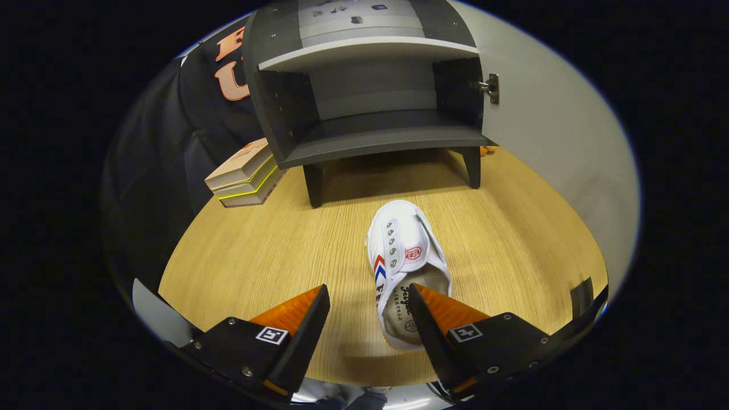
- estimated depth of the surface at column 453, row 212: 11.3 inches
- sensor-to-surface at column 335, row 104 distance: 16.8 inches
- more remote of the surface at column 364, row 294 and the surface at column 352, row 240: the surface at column 352, row 240
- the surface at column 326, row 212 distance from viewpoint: 13.1 inches
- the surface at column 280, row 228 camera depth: 12.6 inches
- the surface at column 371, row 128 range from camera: 12.3 inches
